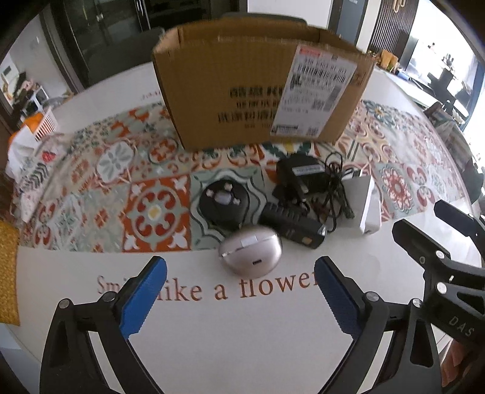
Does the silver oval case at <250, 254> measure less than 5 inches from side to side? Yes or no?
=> Yes.
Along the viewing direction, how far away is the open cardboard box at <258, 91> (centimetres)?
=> It's roughly 16.5 centimetres from the lens.
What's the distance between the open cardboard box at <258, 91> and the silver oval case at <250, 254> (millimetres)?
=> Approximately 162 millimetres.
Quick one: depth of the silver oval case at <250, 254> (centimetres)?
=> Roughly 16.6 centimetres.
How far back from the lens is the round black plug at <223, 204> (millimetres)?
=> Roughly 189 millimetres from the viewpoint.
